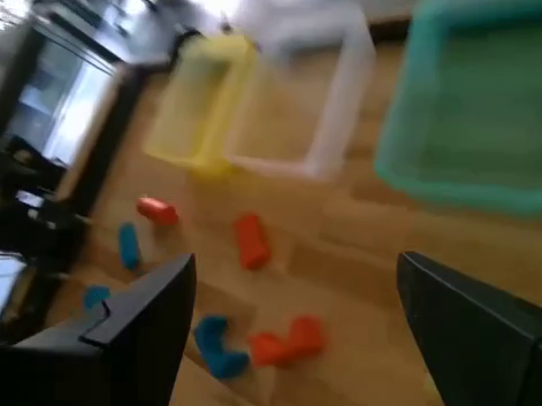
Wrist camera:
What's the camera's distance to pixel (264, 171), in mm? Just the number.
432
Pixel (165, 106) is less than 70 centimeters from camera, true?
Yes.
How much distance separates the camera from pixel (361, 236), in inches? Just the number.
14.2
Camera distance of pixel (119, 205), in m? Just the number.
0.651
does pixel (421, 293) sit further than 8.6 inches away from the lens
No.
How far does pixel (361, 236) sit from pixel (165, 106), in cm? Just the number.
35.6
